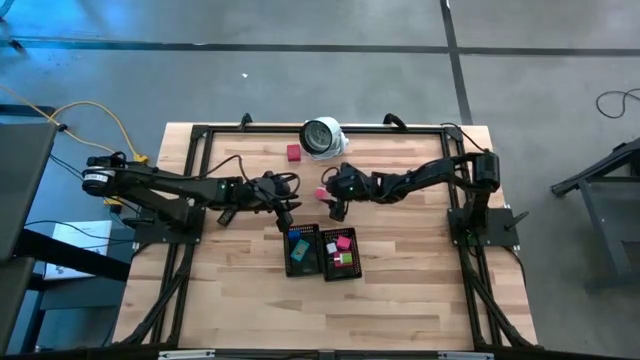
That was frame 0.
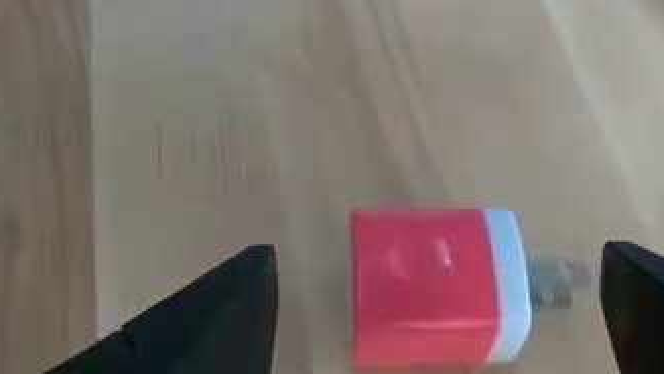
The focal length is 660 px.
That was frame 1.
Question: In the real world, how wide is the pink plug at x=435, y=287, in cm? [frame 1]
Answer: 3.0

